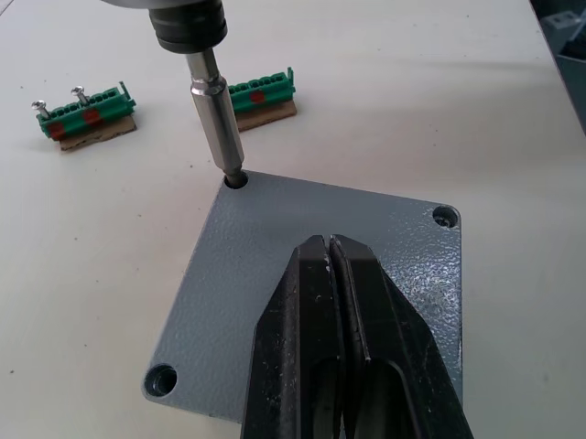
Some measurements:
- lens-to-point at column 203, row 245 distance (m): 0.11
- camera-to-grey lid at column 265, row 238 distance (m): 0.11
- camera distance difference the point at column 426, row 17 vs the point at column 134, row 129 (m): 0.06
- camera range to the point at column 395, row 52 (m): 0.24
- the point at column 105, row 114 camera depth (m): 0.20
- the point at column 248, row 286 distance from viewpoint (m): 0.10
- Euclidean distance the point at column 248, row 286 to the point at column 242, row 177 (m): 0.04
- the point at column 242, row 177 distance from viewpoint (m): 0.12
